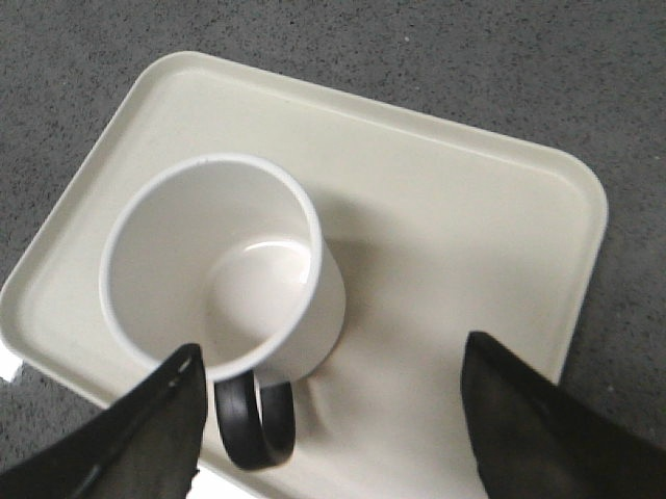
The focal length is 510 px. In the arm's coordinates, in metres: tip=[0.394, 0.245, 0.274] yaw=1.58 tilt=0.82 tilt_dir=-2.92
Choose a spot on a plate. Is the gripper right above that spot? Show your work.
Plate: at (446, 239)
Spot straight below the gripper: (410, 429)
Error right in the image ~ 0.028 m
Error up in the image ~ 0.096 m
Image right, in the arm's axes = (cos(yaw), sin(yaw)) = (cos(1.58), sin(1.58)) = (-0.009, 1.000)
Image up, in the arm's axes = (-sin(yaw), cos(yaw)) = (-1.000, -0.009)
Move = error right * image right + error up * image up = 0.028 * (-0.009, 1.000) + 0.096 * (-1.000, -0.009) = (-0.096, 0.027) m
Goal = tip + move = (0.394, 0.245) + (-0.096, 0.027) = (0.298, 0.272) m
Distance to move = sqrt((-0.096)**2 + 0.027**2) = 0.100 m
Lined up (within 0.02 m)? 0.100 >= 0.02, so no
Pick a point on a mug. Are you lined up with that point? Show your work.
Mug: at (208, 259)
Spot straight below the gripper: (410, 429)
Error right in the image ~ -0.103 m
Error up in the image ~ 0.091 m
Image right, in the arm's axes = (cos(yaw), sin(yaw)) = (cos(1.58), sin(1.58)) = (-0.009, 1.000)
Image up, in the arm's axes = (-sin(yaw), cos(yaw)) = (-1.000, -0.009)
Move = error right * image right + error up * image up = -0.103 * (-0.009, 1.000) + 0.091 * (-1.000, -0.009) = (-0.090, -0.104) m
Goal = tip + move = (0.394, 0.245) + (-0.090, -0.104) = (0.304, 0.141) m
Distance to move = sqrt((-0.090)**2 + (-0.104)**2) = 0.138 m
Lined up (within 0.02 m)? 0.138 >= 0.02, so no
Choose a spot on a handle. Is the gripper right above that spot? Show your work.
Handle: at (255, 425)
Spot straight below the gripper: (410, 429)
Error right in the image ~ -0.049 m
Error up in the image ~ -0.003 m
Image right, in the arm's axes = (cos(yaw), sin(yaw)) = (cos(1.58), sin(1.58)) = (-0.009, 1.000)
Image up, in the arm's axes = (-sin(yaw), cos(yaw)) = (-1.000, -0.009)
Move = error right * image right + error up * image up = -0.049 * (-0.009, 1.000) + (-0.003) * (-1.000, -0.009) = (0.003, -0.049) m
Goal = tip + move = (0.394, 0.245) + (0.003, -0.049) = (0.397, 0.196) m
Distance to move = sqrt(0.003**2 + (-0.049)**2) = 0.049 m
Lined up (within 0.02 m)? 0.049 >= 0.02, so no
